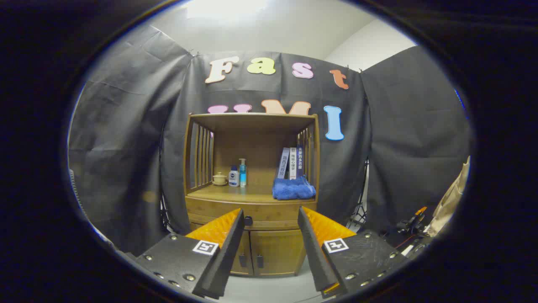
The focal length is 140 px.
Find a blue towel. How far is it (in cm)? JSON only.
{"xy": [290, 190], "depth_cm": 51.9}
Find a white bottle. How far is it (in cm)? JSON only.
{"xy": [234, 174], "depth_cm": 77.4}
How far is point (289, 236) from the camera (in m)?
0.489
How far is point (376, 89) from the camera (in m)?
0.879
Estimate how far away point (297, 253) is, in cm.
49.5
